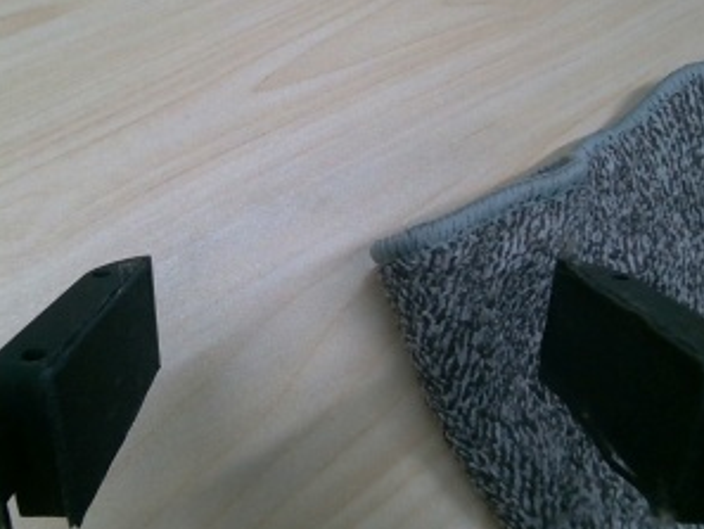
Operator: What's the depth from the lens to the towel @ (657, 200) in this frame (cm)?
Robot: 14.4 cm.
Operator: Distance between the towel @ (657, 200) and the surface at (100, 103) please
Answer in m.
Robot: roughly 0.155 m
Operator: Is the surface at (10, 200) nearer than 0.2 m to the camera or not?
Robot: Yes.
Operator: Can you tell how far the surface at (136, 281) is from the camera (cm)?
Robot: It's roughly 8.3 cm from the lens.
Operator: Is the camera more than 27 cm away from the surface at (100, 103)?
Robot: No.
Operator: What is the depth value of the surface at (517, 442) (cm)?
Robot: The surface at (517, 442) sits about 10.2 cm away.
